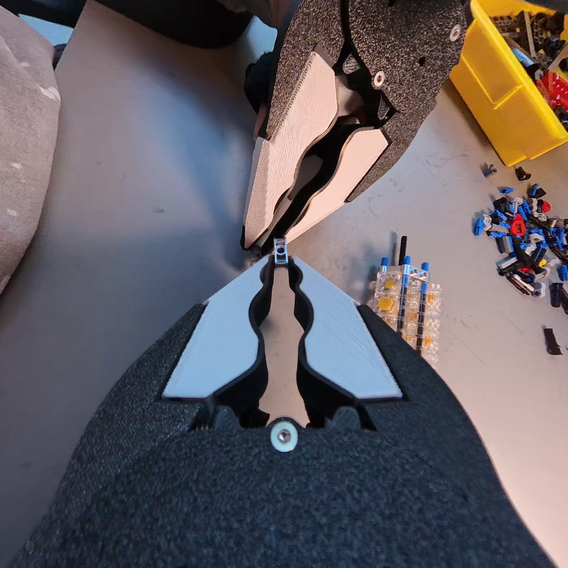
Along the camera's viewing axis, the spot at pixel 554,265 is 24.4 centimetres out.
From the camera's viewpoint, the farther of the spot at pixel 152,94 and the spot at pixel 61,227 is the spot at pixel 152,94.
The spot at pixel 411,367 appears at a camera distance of 7.2 centimetres.
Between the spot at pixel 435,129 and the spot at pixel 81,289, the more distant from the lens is the spot at pixel 435,129.
